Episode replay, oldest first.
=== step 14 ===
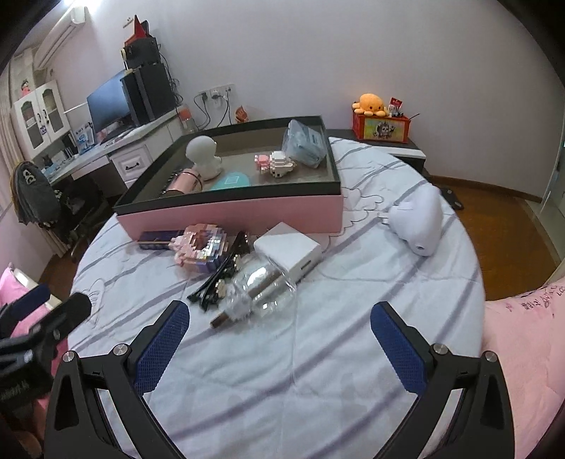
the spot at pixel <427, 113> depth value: 1.043 m
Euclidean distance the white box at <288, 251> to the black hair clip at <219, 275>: 0.067 m
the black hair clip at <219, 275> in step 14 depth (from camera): 0.194 m
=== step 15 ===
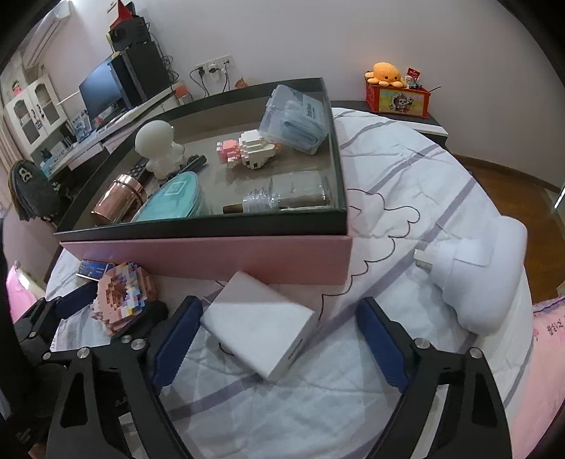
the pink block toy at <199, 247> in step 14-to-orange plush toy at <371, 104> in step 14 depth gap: 0.741 m
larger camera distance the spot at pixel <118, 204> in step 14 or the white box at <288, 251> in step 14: the spot at pixel <118, 204> in step 14
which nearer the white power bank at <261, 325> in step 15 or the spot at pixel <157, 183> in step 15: the white power bank at <261, 325> in step 15
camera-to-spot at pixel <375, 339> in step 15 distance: 0.085 m
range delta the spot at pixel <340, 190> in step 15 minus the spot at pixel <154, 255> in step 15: -0.033 m
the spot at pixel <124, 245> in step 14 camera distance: 0.253 m
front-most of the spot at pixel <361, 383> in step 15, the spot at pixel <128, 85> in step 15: the spot at pixel <361, 383> in step 15
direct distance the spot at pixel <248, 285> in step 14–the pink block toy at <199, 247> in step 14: 0.069 m
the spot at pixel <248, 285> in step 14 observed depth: 0.175 m
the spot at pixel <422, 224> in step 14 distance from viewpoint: 0.162 m
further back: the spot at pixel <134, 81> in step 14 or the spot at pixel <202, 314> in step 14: the spot at pixel <134, 81> in step 14
